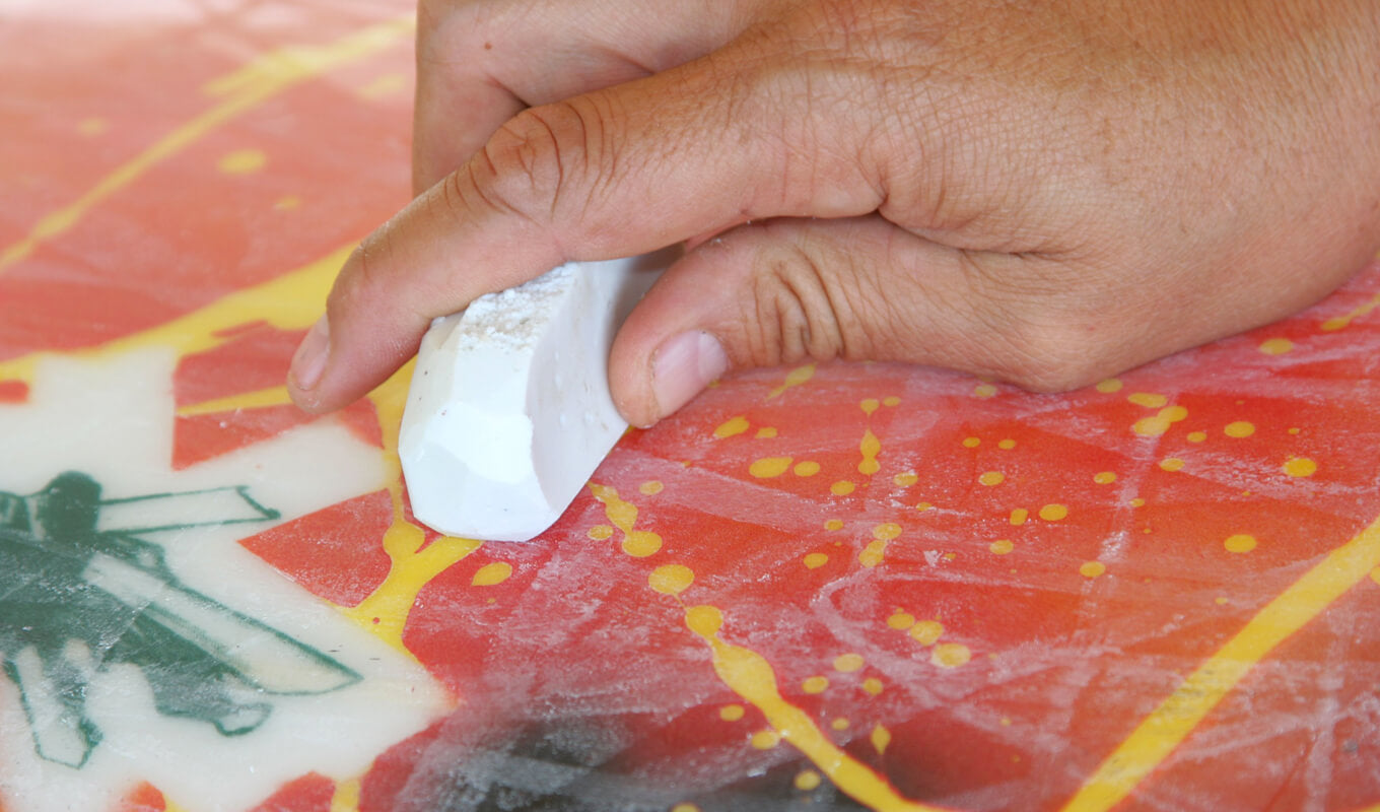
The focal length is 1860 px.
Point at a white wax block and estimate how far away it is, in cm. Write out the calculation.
Pixel: (518, 402)
Edge pixels: (437, 529), (609, 261)
Size in pixels = √((609 - 437)² + (529 - 261)²) = 318 px
Actual size ≈ 4.6 cm
Distance = focal length × actual size / size in pixels = 1860 × 4.6 / 318 = 26.9 cm
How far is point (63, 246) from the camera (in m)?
0.360
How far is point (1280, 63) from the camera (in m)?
0.277
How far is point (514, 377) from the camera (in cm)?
26.4
